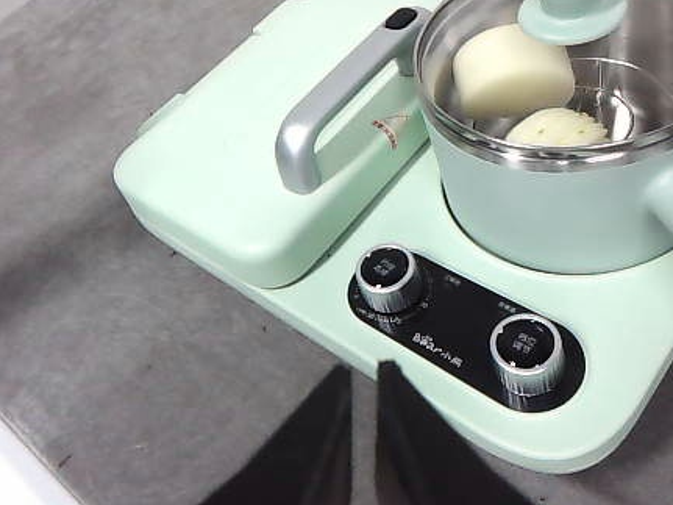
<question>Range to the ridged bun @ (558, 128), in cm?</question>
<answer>33.2 centimetres</answer>
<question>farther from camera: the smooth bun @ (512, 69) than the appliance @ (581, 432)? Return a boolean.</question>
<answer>True</answer>
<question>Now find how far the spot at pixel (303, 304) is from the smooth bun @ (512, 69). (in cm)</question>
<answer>16.9 centimetres</answer>
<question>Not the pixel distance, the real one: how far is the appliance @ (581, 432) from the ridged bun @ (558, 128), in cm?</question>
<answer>14.0 centimetres</answer>
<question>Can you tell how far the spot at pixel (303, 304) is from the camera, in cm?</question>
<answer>39.5 centimetres</answer>
